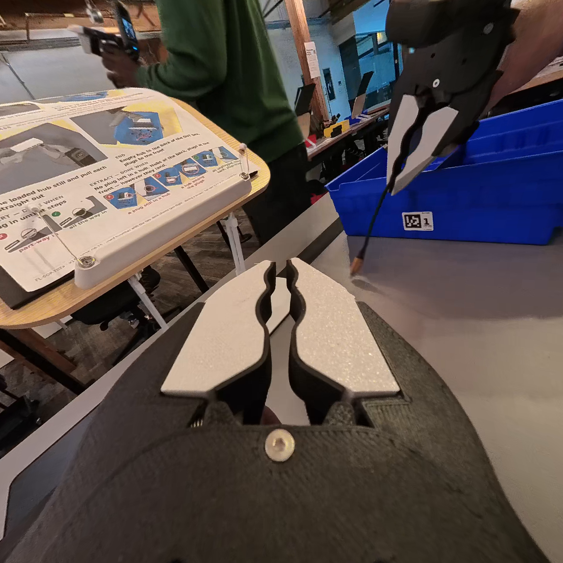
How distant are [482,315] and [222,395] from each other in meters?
0.26

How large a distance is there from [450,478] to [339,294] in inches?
2.45

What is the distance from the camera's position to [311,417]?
20.5 cm

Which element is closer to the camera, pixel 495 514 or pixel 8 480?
pixel 495 514

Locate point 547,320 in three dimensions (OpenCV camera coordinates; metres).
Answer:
(0.224, 0.033, 0.199)

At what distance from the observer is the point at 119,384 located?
0.212 ft

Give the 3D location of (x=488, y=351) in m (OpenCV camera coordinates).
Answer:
(0.172, 0.058, 0.196)

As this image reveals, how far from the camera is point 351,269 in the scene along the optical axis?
35.6cm

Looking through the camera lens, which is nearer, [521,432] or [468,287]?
[521,432]

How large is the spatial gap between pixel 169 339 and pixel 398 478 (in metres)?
0.07

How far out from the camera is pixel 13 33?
8.389ft

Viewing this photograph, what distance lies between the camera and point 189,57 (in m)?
0.58

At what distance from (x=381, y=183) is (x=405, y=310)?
0.18m

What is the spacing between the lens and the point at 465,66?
204 millimetres

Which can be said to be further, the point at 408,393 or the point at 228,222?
the point at 228,222

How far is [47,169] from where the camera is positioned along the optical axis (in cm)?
23.9

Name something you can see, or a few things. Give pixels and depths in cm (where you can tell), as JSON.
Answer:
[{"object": "cable", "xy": [373, 219]}, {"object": "plug", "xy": [356, 265], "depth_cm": 35.5}, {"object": "blue bin", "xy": [487, 207], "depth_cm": 27.4}, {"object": "instruction board", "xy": [122, 170], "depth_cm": 26.4}]

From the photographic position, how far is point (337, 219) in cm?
53.9
